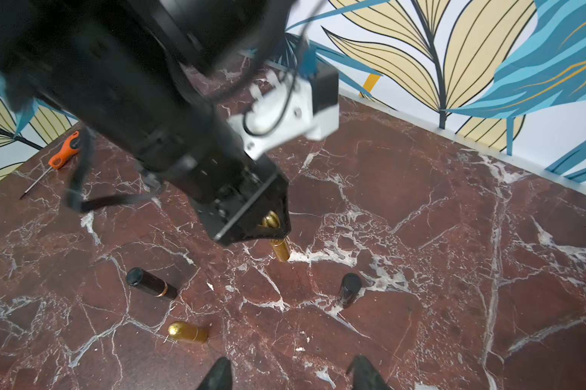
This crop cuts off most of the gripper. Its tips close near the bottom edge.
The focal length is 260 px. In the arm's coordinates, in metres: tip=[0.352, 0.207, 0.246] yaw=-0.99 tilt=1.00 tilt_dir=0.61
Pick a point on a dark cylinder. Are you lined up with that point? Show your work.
Dark cylinder: pixel (140, 279)
Spot straight below the gripper: (300, 381)
Gap right in the image ≈ -0.175 m
Gap up in the image ≈ 0.089 m
Image right, in the arm's axes = (cos(yaw), sin(yaw)) = (cos(-0.99), sin(-0.99)) = (0.549, -0.836)
Image up, in the arm's axes = (-sin(yaw), cos(yaw)) = (0.836, 0.549)
Move = gap right * image right + gap up * image up = -0.175 * (0.549, -0.836) + 0.089 * (0.836, 0.549) = (-0.022, 0.195) m
New position = tip + move = (0.352, 0.207) + (-0.022, 0.195) = (0.330, 0.402) m
Distance to move = sqrt((-0.022)^2 + 0.195^2) = 0.196 m
Lined up (within 0.02 m)? 0.196 >= 0.02, so no
